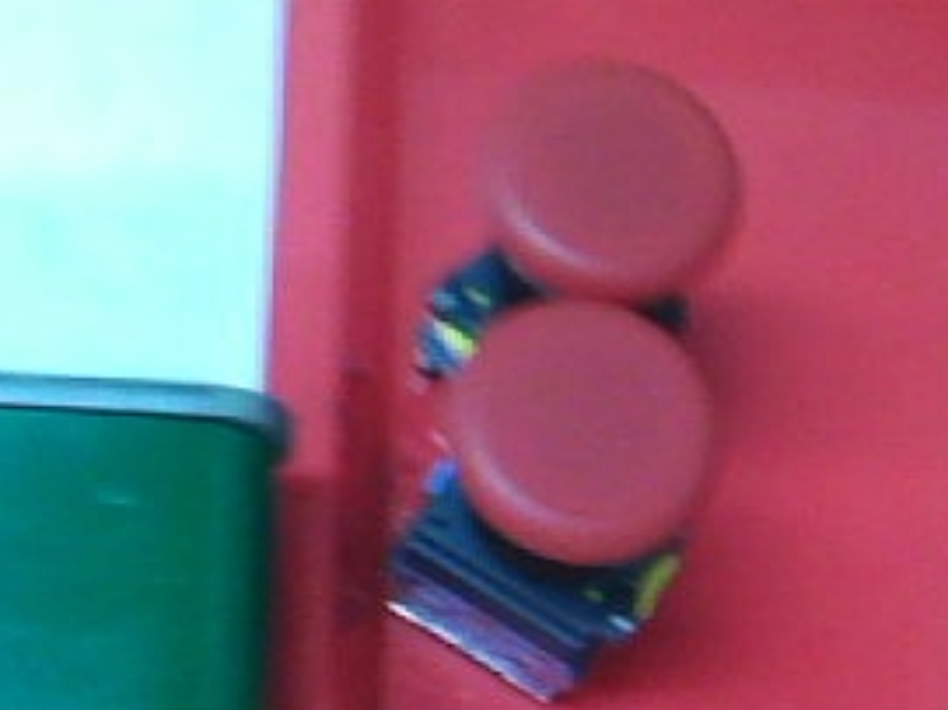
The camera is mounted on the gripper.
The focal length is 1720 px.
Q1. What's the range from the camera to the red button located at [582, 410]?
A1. about 23.3 cm

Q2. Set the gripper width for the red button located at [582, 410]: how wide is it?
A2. about 3.5 cm

